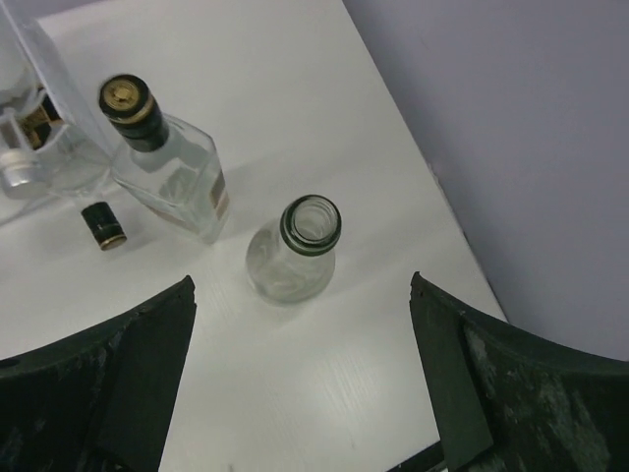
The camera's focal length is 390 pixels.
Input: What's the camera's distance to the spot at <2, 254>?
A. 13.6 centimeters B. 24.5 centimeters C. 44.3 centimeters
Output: C
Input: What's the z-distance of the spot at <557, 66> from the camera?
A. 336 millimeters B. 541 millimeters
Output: A
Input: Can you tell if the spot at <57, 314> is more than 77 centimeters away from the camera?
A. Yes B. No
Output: B
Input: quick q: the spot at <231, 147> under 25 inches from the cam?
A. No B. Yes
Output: B
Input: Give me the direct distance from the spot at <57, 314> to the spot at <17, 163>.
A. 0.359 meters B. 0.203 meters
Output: B
